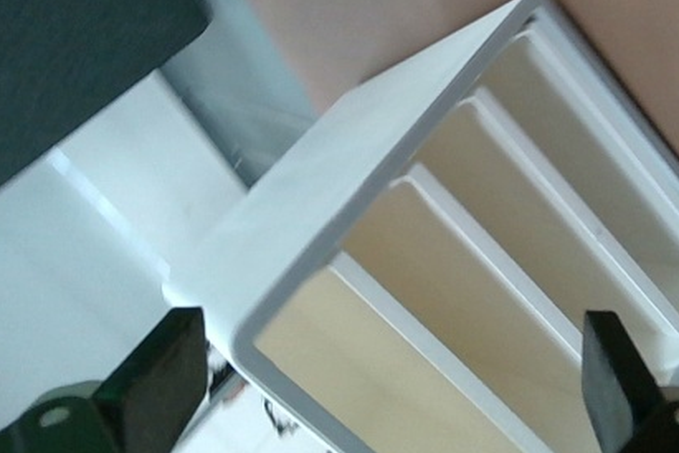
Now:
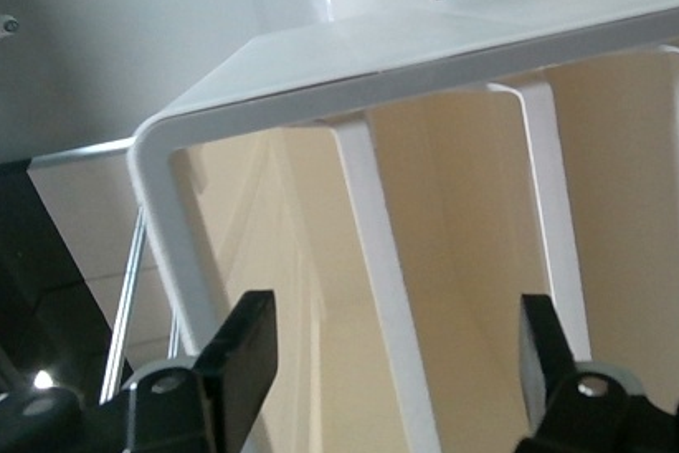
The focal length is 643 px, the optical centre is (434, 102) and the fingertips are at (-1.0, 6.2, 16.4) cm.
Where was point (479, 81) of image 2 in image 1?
[385, 186]
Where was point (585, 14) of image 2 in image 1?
[409, 113]
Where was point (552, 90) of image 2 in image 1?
[422, 163]
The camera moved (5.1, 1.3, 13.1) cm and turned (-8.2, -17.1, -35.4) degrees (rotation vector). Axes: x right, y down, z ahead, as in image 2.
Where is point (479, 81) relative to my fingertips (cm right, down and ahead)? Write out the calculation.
In image 1: (385, 186)
Lens distortion: small
With the camera's turn undone = (385, 186) rotated by (8.2, 17.1, 35.4) degrees = (555, 113)
Disparity in x = 555 - 479 = 76 px
Pixels from centre = 555 - 434 = 121 px
Depth = (focal length × move right - pixels from centre × move ahead) / disparity = (643 × 5.1 - 121 × 13.1) / 76 = (3279.3 - 1585.1) / 76 = 1694.2 / 76 = 22.3 cm
Right of the camera = (x - centre x) × depth / focal length = (479 - 434) × 22.3 / 643 = 1.6 cm
Down from the camera = (y - centre y) × depth / focal length = (81 - 102) × 22.3 / 643 = -0.7 cm
Offset = (right, down, depth) - fingertips = (1.6, -0.7, 22.3) - (-1.0, 6.2, 16.4) = (2.6, -6.9, 5.9) cm
Would the fingertips close on that exact spot? no
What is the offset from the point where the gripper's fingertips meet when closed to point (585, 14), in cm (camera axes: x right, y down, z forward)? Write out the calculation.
In image 1: (409, 113)
Lens distortion: small
With the camera's turn undone = (409, 113) rotated by (8.2, 17.1, 35.4) degrees = (620, 67)
Disparity in y = 67 - 14 = 53 px
Pixels from centre = 67 - 102 = -35 px
Depth = (focal length × move down - pixels from centre × move ahead) / disparity = (643 × 1.3 - (-35) × 13.1) / 53 = (835.9 - (-458.5)) / 53 = 1294.4 / 53 = 24.4 cm
Right of the camera = (x - centre x) × depth / focal length = (585 - 434) × 24.4 / 643 = 5.7 cm
Down from the camera = (y - centre y) × depth / focal length = (14 - 102) × 24.4 / 643 = -3.3 cm
Offset = (right, down, depth) - fingertips = (5.7, -3.3, 24.4) - (-1.0, 6.2, 16.4) = (6.7, -9.5, 8.0) cm
Would the fingertips close on that exact spot? no
